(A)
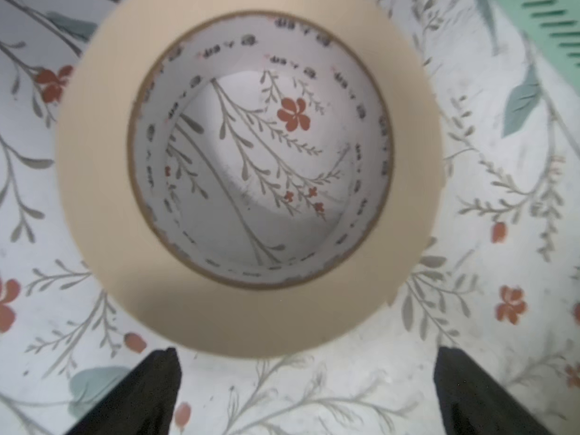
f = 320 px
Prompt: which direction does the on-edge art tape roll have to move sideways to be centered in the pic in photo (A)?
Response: Right.

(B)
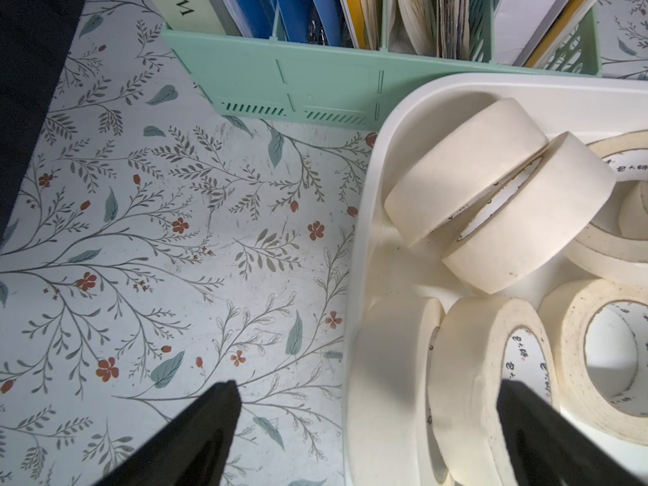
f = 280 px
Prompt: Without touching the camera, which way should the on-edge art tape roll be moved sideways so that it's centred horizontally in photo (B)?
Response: Left.

